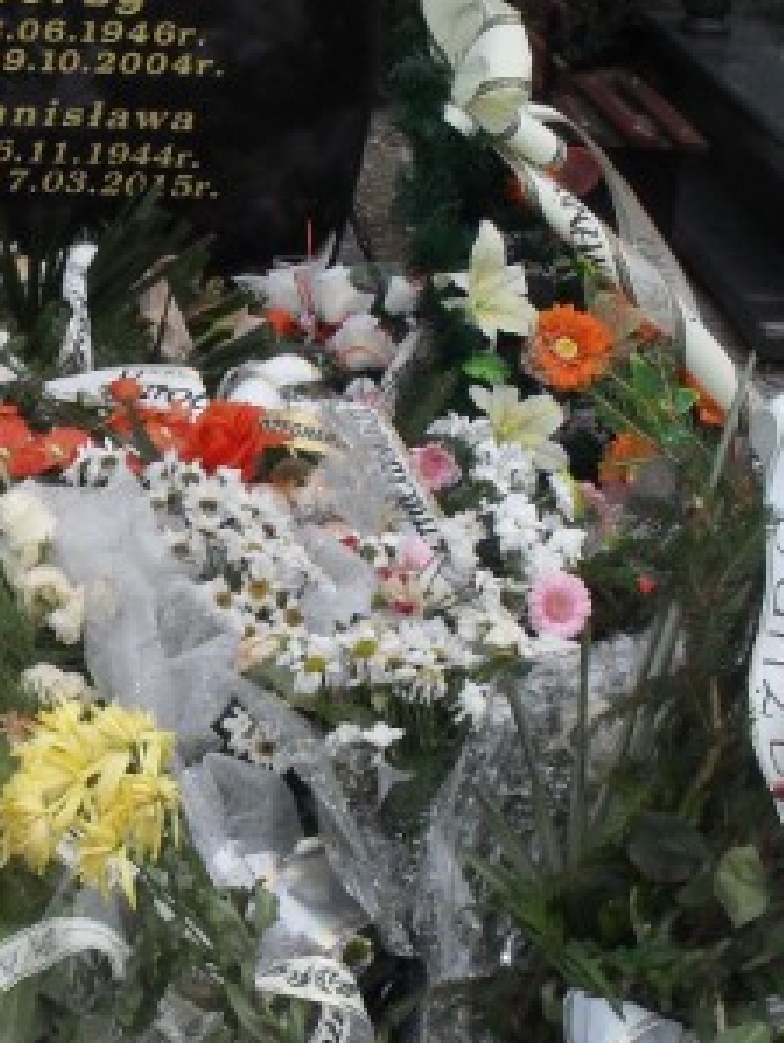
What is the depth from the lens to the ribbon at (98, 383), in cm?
235.0
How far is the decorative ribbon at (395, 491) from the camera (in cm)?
212.0
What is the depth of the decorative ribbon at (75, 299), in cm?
235.0
